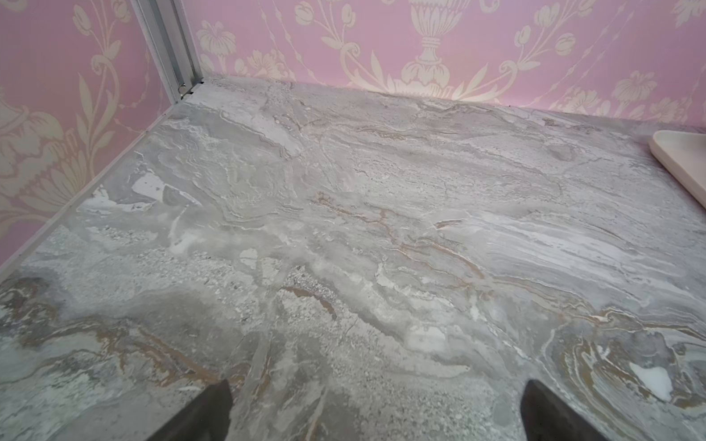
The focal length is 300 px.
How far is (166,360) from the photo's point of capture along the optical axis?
16.2 centimetres

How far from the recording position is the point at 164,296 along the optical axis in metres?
0.186

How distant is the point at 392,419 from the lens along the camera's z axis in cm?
14.3

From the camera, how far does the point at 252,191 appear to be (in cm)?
25.1

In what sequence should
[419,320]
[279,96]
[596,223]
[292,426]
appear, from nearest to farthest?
[292,426] < [419,320] < [596,223] < [279,96]

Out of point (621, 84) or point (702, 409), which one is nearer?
point (702, 409)

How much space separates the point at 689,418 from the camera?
5.60 inches

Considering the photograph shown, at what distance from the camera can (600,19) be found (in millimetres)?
333

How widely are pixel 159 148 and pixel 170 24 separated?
19.0 centimetres

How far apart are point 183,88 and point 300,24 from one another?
0.177m

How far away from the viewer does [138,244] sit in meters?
0.211

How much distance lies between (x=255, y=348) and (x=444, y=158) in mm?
226

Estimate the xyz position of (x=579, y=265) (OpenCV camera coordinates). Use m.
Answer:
(0.165, 0.031, 0.206)

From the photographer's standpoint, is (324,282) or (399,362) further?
(324,282)

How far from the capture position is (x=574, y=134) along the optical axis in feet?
1.094

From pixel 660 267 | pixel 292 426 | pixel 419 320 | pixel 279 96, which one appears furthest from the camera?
pixel 279 96

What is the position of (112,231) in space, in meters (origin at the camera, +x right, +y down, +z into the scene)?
(-0.162, 0.007, 0.219)

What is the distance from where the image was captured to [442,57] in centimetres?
38.4

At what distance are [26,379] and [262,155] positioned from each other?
0.638 ft

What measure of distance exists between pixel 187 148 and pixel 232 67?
7.78 inches

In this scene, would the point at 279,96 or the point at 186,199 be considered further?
the point at 279,96

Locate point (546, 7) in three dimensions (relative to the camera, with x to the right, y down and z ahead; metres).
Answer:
(0.225, -0.230, 0.334)

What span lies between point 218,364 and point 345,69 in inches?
14.39
